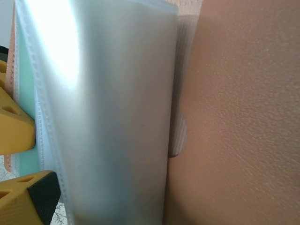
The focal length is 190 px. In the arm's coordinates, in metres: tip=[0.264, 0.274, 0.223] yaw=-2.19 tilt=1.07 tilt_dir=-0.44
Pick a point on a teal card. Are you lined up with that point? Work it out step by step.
Teal card: at (23, 94)
Going straight down, the gripper lands at: (151, 179)
Offset right in the picture ≈ -0.054 m
Offset up in the picture ≈ 0.036 m
Picture right, in the arm's axes = (cos(yaw), sin(yaw)) = (cos(-2.19), sin(-2.19)) = (-0.580, -0.814)
Picture up, in the arm's axes = (-sin(yaw), cos(yaw)) = (0.814, -0.580)
Move = offset right × picture right + offset up × picture up = -0.054 × (-0.580, -0.814) + 0.036 × (0.814, -0.580) = (0.061, 0.023) m
New position = tip + move = (0.264, 0.274) + (0.061, 0.023) = (0.325, 0.297) m
Length of the move = √(0.061² + 0.023²) = 0.065 m
Lined up (within 0.02 m)? 0.065 ≥ 0.02, so no
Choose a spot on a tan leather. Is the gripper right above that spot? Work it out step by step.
Tan leather: at (244, 117)
Going straight down, the gripper lands at: (151, 179)
Offset right in the picture ≈ 0.043 m
Offset up in the picture ≈ 0.007 m
Picture right, in the arm's axes = (cos(yaw), sin(yaw)) = (cos(-2.19), sin(-2.19)) = (-0.580, -0.814)
Picture up, in the arm's axes = (-sin(yaw), cos(yaw)) = (0.814, -0.580)
Move = offset right × picture right + offset up × picture up = 0.043 × (-0.580, -0.814) + 0.007 × (0.814, -0.580) = (-0.019, -0.039) m
New position = tip + move = (0.264, 0.274) + (-0.019, -0.039) = (0.245, 0.235) m
Length of the move = √((-0.019)² + (-0.039)²) = 0.043 m
Lined up (within 0.02 m)? 0.043 ≥ 0.02, so no
